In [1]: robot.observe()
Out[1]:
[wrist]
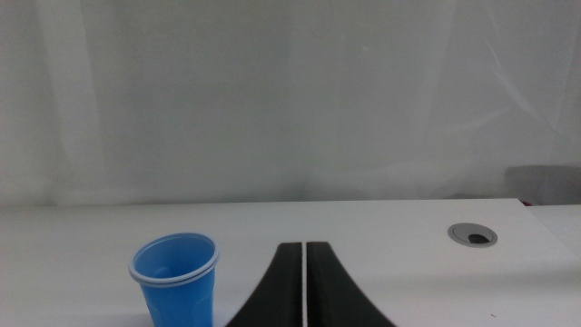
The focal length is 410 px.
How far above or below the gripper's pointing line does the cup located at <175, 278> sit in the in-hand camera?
down: 0.113m
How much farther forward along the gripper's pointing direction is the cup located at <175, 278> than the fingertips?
0.157m
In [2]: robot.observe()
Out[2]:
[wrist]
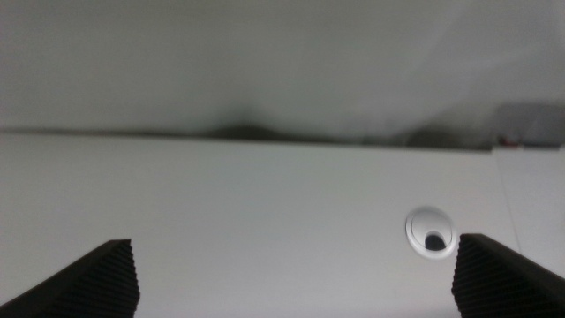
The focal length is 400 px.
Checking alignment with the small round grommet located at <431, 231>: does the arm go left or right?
right
